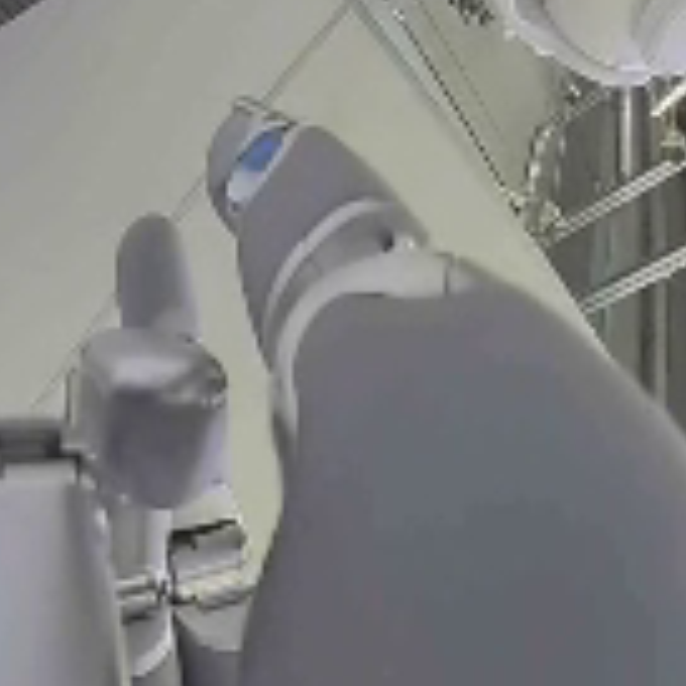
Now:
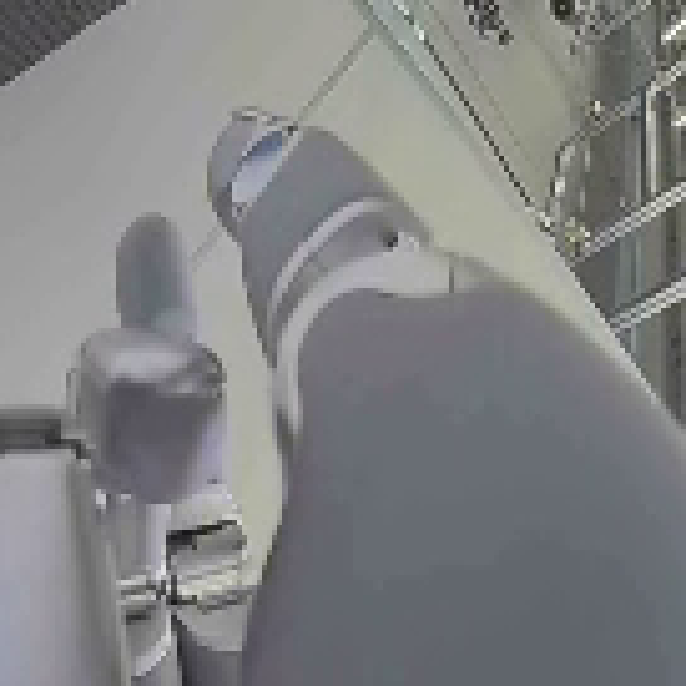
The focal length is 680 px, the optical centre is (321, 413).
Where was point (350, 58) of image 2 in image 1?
[325, 32]
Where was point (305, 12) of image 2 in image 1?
out of view
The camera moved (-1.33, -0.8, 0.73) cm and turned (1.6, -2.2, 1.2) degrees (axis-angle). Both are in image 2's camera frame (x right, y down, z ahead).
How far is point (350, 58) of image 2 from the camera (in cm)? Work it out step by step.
In image 1: (325, 32)
Lens distortion: too large to triangulate
Depth ≈ 140.0 cm
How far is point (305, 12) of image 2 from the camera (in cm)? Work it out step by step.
In image 1: out of view, so can't triangulate
Depth ≈ 131.3 cm
